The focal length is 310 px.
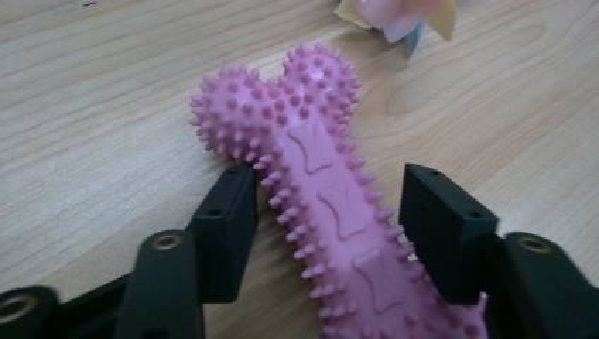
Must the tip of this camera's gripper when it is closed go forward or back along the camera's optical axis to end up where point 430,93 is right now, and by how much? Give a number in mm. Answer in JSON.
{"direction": "forward", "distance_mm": 23}

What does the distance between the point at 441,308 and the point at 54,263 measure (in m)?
0.116

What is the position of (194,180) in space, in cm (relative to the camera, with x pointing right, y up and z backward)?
(-3.9, -0.4, -11.3)

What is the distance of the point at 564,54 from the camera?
0.500ft

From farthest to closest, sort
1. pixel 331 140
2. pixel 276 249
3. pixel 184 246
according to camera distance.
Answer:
1. pixel 276 249
2. pixel 331 140
3. pixel 184 246

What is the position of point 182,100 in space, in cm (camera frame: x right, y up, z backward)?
(-4.7, 2.8, -12.2)

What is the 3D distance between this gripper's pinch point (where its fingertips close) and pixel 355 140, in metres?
0.026

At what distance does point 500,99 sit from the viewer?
13.9 centimetres

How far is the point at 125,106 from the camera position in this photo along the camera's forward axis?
11.9 cm

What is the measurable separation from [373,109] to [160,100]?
0.087 meters

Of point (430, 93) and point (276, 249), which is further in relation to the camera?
point (430, 93)

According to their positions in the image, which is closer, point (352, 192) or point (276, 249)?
point (352, 192)

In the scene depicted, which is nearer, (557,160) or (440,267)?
(440,267)

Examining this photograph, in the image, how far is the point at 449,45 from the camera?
0.481ft

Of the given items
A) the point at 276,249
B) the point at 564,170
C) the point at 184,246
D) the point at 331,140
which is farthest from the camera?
the point at 564,170

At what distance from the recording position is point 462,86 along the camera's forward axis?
5.49 inches

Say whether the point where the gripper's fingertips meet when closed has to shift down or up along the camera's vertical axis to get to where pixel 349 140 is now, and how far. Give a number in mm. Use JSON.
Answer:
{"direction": "up", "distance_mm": 19}

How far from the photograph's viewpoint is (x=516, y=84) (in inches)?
5.64

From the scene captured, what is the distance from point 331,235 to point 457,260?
28 millimetres

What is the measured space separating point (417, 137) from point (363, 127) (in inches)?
0.91

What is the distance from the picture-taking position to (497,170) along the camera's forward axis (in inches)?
5.01

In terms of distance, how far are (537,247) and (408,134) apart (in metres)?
0.074

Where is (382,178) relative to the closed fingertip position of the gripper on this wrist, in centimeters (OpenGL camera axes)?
(2.3, 0.4, -0.7)

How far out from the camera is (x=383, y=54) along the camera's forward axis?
14.0 centimetres

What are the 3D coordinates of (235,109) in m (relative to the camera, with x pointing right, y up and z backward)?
(-0.018, 0.016, -0.084)

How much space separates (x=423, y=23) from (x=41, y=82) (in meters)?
0.155

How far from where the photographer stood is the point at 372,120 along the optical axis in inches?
5.06
